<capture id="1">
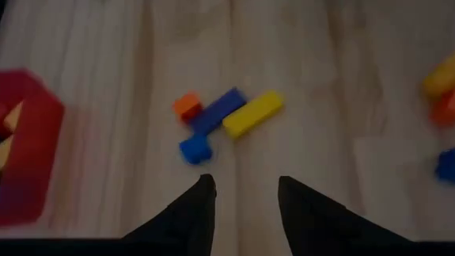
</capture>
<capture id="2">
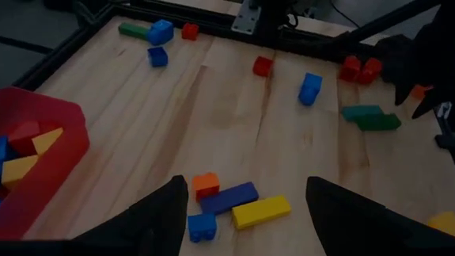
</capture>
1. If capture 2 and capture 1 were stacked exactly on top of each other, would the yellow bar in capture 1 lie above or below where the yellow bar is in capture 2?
above
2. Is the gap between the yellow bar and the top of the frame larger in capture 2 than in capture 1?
yes
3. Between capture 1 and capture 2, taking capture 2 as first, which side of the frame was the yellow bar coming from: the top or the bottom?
the bottom
